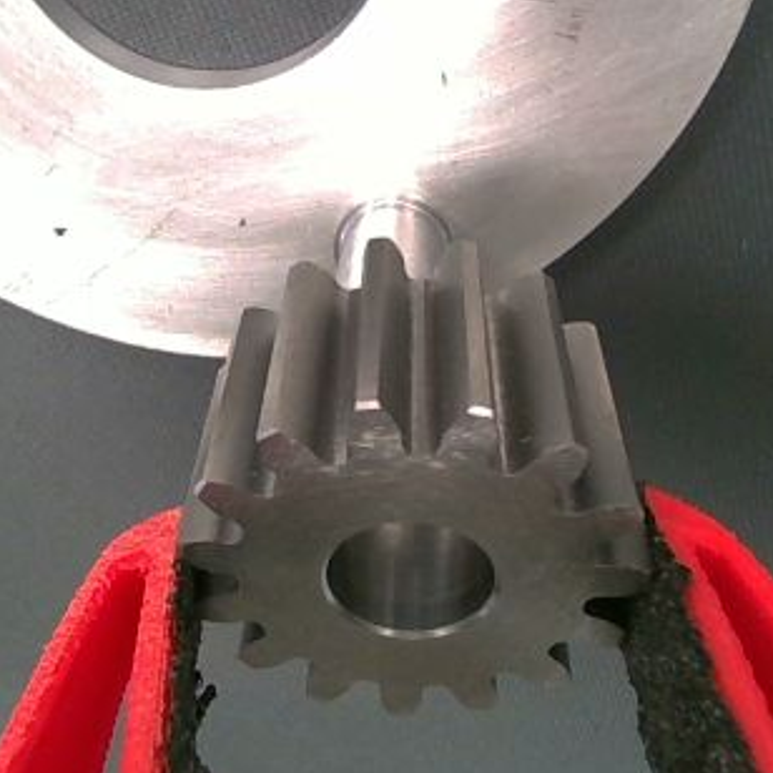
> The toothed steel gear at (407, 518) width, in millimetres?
45mm
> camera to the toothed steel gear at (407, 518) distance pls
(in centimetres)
8.1cm
